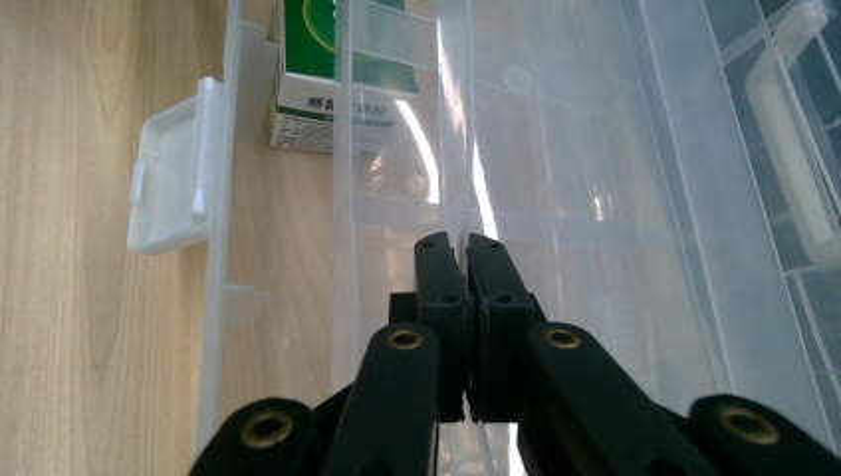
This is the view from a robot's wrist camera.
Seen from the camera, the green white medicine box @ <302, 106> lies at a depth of 25 cm.
